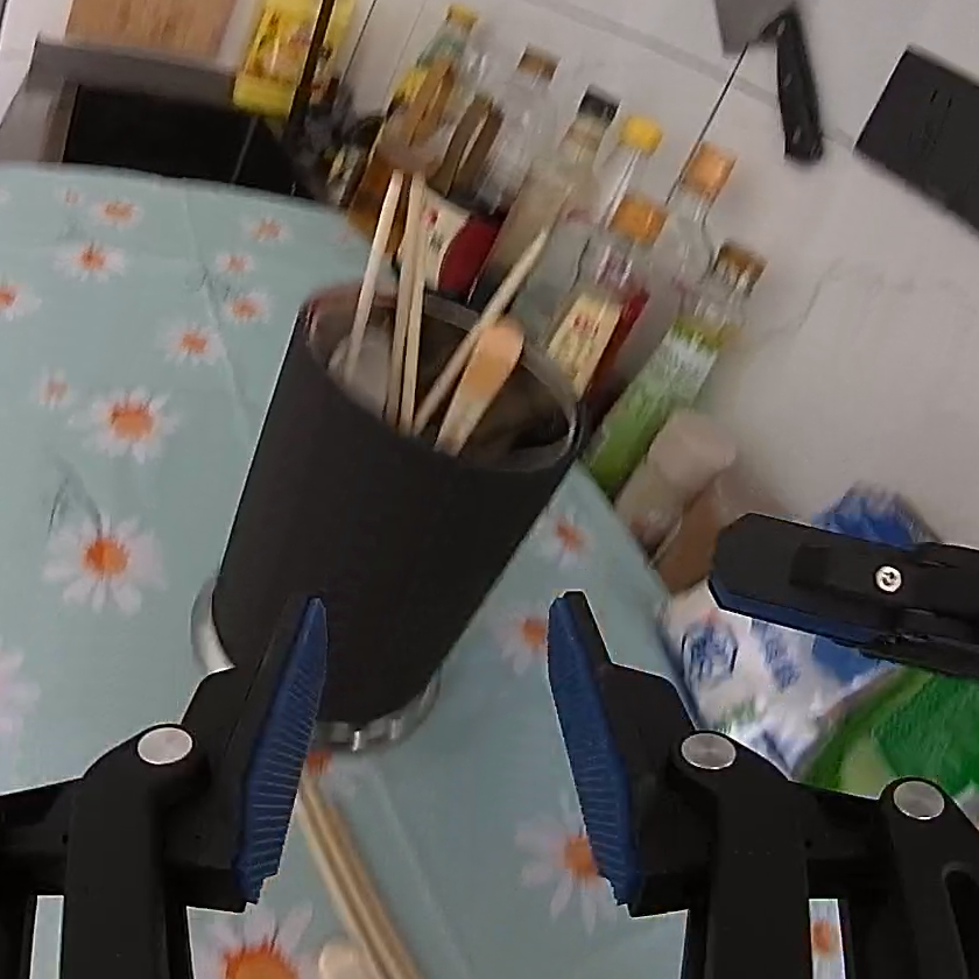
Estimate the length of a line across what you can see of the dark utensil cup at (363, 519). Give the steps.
Actual size ≈ 9.5 cm
Edge pixels: (246, 479), (504, 568)
Apparent size = sqrt((504 - 246)^2 + (568 - 479)^2) = 273 px
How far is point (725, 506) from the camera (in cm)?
42.7
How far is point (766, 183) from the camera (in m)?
0.47
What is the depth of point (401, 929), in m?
0.23
